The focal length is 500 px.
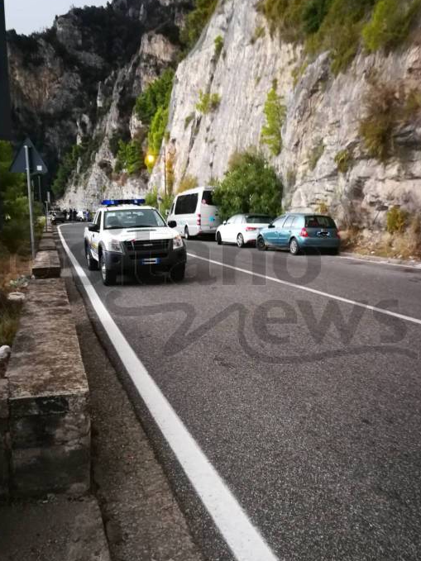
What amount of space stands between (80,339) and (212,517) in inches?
151

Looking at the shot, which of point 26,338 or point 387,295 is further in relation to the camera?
point 387,295

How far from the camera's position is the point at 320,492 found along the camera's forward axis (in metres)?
2.68

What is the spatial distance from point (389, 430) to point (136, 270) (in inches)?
295

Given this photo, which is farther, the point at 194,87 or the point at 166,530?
the point at 194,87

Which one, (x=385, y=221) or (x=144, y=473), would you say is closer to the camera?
(x=144, y=473)

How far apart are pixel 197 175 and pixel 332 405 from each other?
4482 cm

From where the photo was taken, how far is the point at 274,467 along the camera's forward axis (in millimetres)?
2938

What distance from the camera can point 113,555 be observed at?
7.12ft

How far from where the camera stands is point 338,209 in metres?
20.8

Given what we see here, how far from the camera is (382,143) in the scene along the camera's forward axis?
18260 millimetres

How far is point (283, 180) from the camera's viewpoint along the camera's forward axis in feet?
90.6

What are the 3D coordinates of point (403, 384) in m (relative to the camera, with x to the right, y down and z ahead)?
(1.67, 0.91, 4.33)

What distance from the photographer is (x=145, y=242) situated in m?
10.2

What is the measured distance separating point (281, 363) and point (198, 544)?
2858mm

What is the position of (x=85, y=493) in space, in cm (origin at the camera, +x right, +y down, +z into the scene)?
(-67, 114, 262)

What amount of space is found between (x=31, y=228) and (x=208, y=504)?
11398 millimetres

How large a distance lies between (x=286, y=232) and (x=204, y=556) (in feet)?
52.9

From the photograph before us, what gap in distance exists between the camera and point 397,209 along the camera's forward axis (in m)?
17.3

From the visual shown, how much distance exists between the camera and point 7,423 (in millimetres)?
2540

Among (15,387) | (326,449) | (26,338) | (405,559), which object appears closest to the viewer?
(405,559)

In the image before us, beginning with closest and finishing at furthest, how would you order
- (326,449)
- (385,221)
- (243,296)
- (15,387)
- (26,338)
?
(15,387)
(326,449)
(26,338)
(243,296)
(385,221)

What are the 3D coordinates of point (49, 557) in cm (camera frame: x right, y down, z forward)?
(-70, 120, 212)
